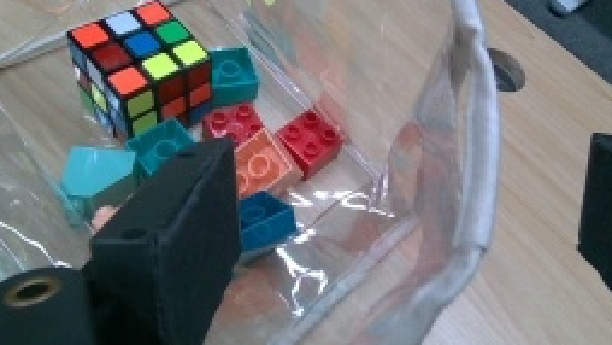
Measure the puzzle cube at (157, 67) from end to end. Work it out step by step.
True size ≈ 7.9 cm
Edges: (80, 93), (206, 51)
Apparent size = √((206 − 80)² + (93 − 51)²) = 133 px
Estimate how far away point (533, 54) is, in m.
0.47
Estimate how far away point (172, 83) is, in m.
0.28
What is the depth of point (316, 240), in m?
0.31
